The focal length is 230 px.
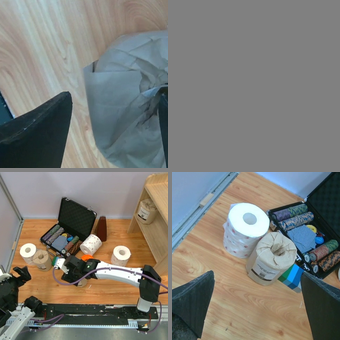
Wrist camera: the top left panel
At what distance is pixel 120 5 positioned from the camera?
0.232 meters

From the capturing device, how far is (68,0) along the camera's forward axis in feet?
0.770

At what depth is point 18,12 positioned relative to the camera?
0.243 m

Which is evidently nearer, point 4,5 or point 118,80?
point 118,80

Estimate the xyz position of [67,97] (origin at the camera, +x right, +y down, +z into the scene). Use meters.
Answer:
(-0.009, 0.008, 0.139)

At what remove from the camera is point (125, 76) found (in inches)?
5.30

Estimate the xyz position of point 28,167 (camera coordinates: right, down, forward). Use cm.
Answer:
(-1.9, 3.0, 8.8)

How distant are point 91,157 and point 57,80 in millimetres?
108

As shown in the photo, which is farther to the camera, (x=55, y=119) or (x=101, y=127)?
(x=101, y=127)

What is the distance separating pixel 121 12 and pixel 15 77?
0.135 metres

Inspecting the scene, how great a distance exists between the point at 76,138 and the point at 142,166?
15.4 cm

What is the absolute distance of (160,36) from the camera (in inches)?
5.09

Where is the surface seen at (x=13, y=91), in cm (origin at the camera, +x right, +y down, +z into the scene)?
(-7.7, 0.8, 27.2)

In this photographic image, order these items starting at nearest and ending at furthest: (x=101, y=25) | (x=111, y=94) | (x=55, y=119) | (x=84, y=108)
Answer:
(x=55, y=119)
(x=111, y=94)
(x=101, y=25)
(x=84, y=108)

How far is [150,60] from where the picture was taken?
0.132 meters

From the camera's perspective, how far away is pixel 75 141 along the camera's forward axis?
0.943 ft

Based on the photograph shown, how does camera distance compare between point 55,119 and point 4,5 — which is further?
point 4,5

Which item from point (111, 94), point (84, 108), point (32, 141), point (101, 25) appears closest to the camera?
point (32, 141)

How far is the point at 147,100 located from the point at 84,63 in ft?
0.420

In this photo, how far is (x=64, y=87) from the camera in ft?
0.873

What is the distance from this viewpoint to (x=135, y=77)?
0.134 meters

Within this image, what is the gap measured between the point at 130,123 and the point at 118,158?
0.92 inches

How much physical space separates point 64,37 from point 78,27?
0.062ft
